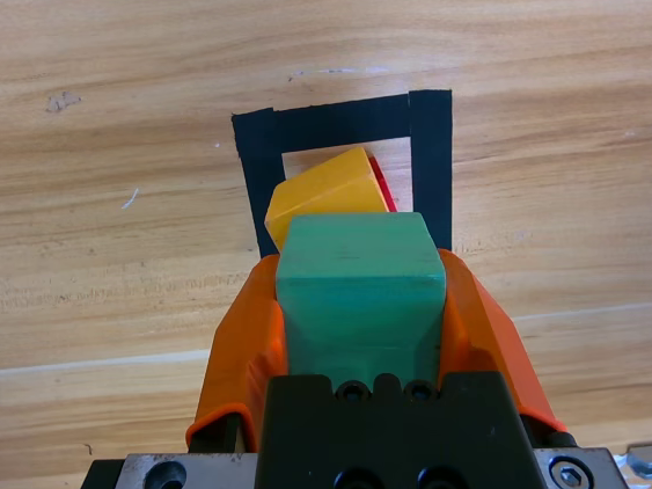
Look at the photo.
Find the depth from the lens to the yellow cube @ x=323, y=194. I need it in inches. I'd say 5.8 in.
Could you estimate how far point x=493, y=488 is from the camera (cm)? Roughly 6.2 cm.
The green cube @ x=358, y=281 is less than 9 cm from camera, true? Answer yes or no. No
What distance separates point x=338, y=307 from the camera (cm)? The camera is 11.2 cm from point x=338, y=307.
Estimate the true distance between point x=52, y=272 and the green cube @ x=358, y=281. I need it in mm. Looks like 208 mm.
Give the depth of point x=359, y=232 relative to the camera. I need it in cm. Its depth is about 12.7 cm.
